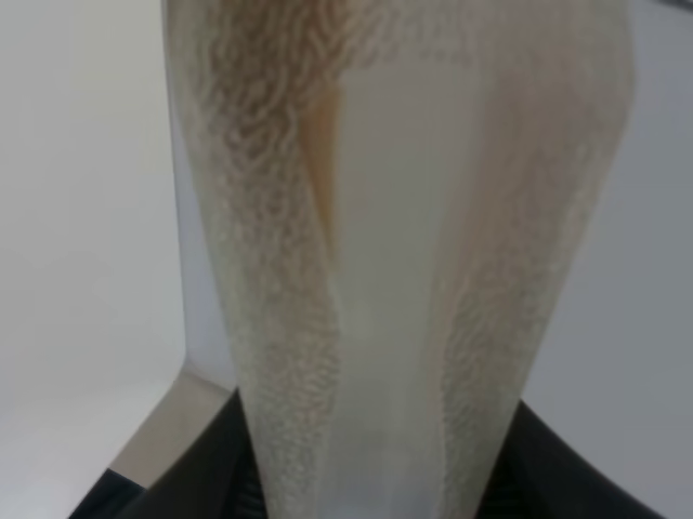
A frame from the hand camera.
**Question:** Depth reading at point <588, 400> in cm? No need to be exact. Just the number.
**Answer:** 34

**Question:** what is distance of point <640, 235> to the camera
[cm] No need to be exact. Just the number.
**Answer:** 28

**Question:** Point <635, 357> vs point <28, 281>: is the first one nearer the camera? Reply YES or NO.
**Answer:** NO

